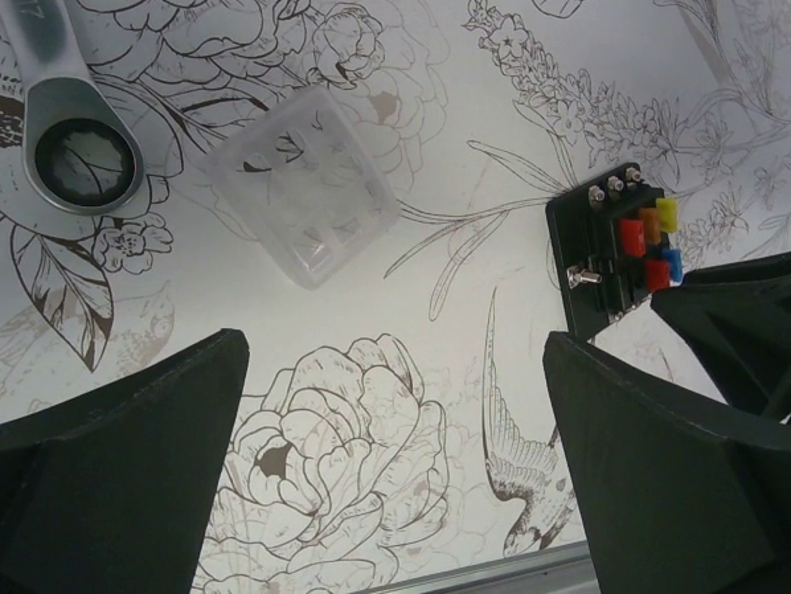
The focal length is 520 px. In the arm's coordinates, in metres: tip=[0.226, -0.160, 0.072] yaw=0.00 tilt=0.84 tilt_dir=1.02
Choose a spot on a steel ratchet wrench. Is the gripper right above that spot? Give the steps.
Steel ratchet wrench: at (70, 144)
Where the gripper would land: (297, 295)
Error right in the picture ≈ -0.073 m
Error up in the picture ≈ 0.057 m
Picture right, in the arm's axes = (cos(yaw), sin(yaw)) = (cos(0.00), sin(0.00)) = (1.000, 0.000)
Picture up, in the arm's axes = (-sin(yaw), cos(yaw)) = (0.000, 1.000)
Move = error right * picture right + error up * picture up = -0.073 * (1.000, 0.000) + 0.057 * (0.000, 1.000) = (-0.073, 0.057) m
Goal = tip + move = (0.226, -0.160) + (-0.073, 0.057) = (0.153, -0.103) m
Length of the move = sqrt((-0.073)^2 + 0.057^2) = 0.093 m
Lined up (within 0.02 m)? 0.093 >= 0.02, so no
